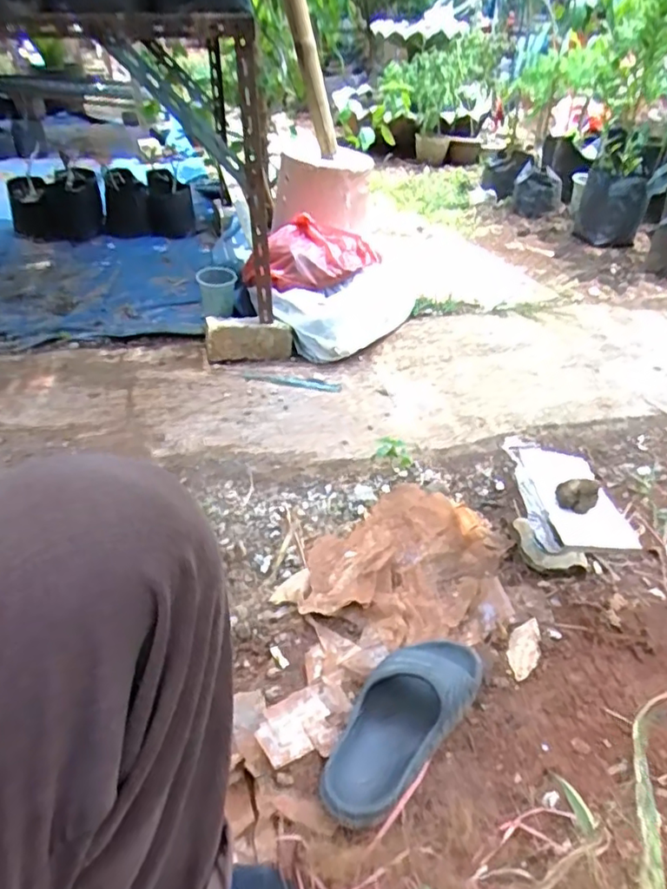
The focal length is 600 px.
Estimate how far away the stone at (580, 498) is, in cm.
90.9
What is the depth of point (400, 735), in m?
0.679
